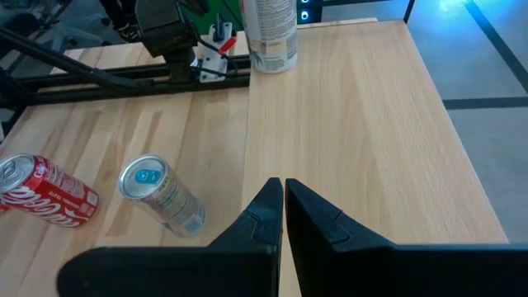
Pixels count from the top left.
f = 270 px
> What's the white canned beverage near 151,186's width?
0.048 m
> What distance is the white canned beverage near 151,186 from the camera at?
0.270 m
> How far away does the red Coca-Cola can near 43,192 sit from the point where this was shot?
0.325 m
